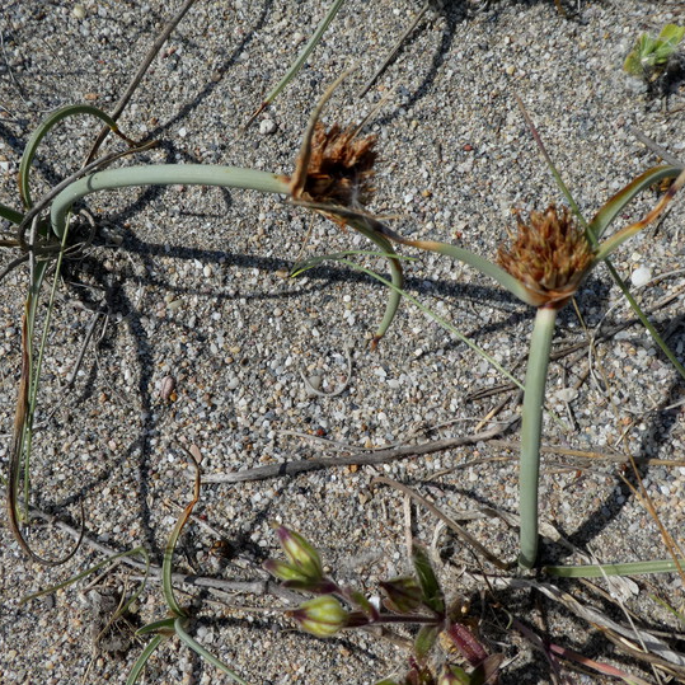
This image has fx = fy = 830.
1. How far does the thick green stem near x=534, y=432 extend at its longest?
4.7 centimeters
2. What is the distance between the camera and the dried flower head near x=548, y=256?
14.4 centimeters
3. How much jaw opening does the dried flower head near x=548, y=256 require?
1.7 centimeters
